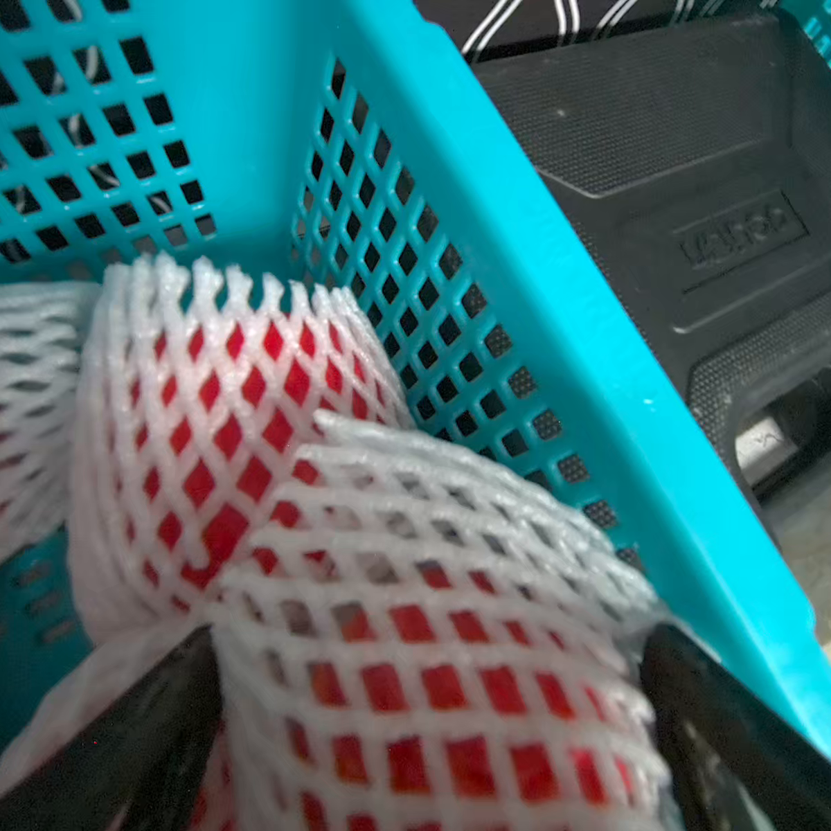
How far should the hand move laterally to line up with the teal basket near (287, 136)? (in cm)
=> 5.0 cm left
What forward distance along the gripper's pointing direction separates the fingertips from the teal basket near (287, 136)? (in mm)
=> 109 mm
